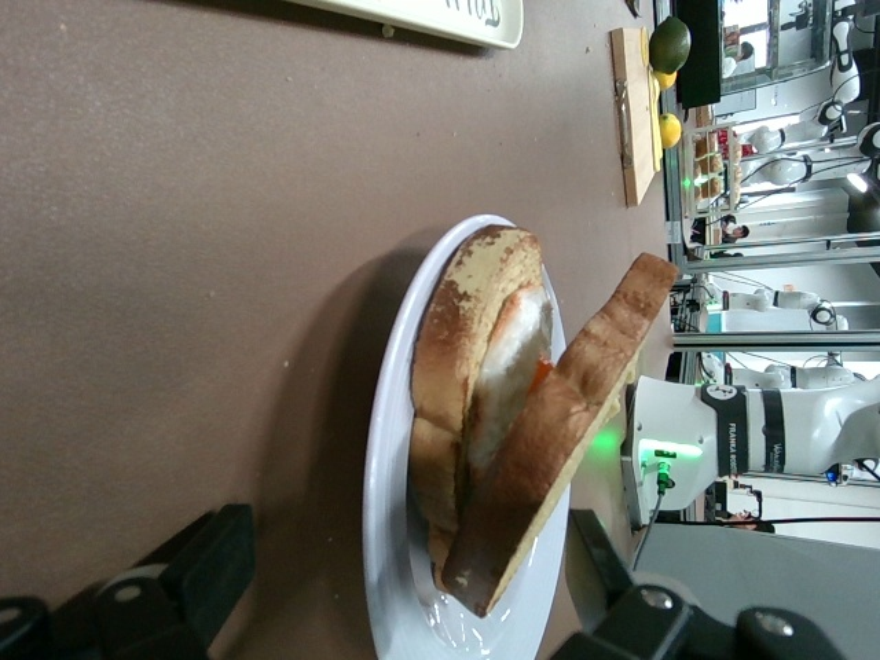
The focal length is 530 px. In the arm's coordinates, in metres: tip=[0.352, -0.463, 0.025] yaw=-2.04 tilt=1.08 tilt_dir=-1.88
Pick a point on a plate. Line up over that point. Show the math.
Plate: pixel (417, 622)
Where the gripper would land: (399, 535)
Offset right in the image: about 0.019 m
Offset up in the image: about -0.036 m
Image right, in the arm's axes = (cos(yaw), sin(yaw)) = (cos(-2.04), sin(-2.04)) = (-0.452, -0.892)
Image up, in the arm's axes = (-sin(yaw), cos(yaw)) = (0.892, -0.452)
Move = offset right * image right + offset up * image up = 0.019 * (-0.452, -0.892) + (-0.036) * (0.892, -0.452) = (-0.041, -0.001) m
Target = tip + move = (0.352, -0.463) + (-0.041, -0.001) = (0.311, -0.464) m
Distance to move = sqrt((-0.041)^2 + (-0.001)^2) = 0.041 m
Lined up before the move (within 0.02 m)? 0.041 >= 0.02, so no
